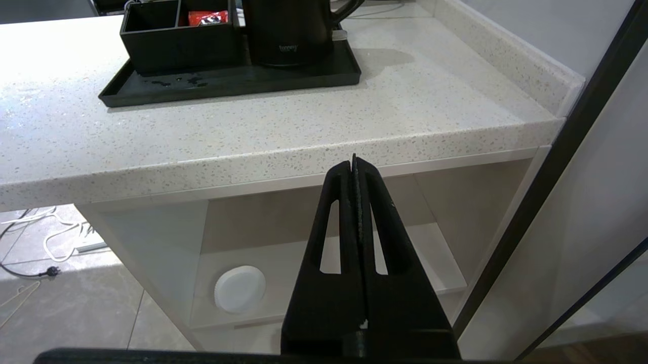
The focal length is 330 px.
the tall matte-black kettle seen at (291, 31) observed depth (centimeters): 46.1
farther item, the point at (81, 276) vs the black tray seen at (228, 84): point at (81, 276)
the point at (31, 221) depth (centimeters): 139.8
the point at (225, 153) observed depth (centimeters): 34.9
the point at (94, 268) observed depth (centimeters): 123.1
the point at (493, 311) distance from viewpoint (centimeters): 63.9
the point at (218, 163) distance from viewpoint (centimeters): 34.5
